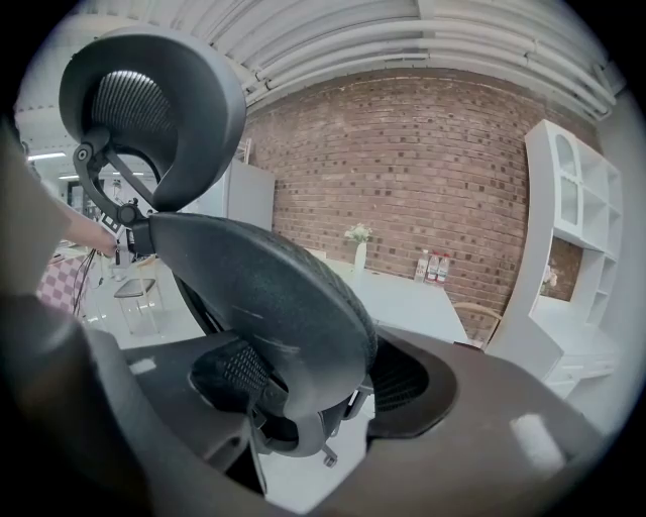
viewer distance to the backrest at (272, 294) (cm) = 5.8
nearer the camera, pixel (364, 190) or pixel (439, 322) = pixel (439, 322)
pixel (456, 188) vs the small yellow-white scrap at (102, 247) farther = No small yellow-white scrap visible
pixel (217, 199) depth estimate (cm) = 106.4
